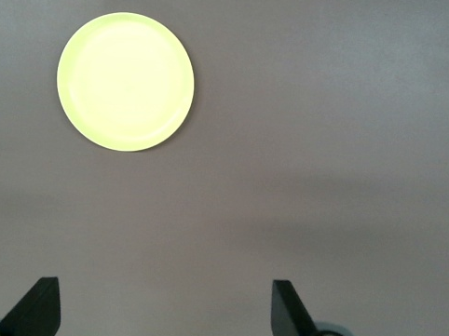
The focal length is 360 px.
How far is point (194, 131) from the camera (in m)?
0.52
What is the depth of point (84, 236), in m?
0.55
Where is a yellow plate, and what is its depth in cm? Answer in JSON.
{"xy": [126, 72], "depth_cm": 49.8}
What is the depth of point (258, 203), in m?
0.55
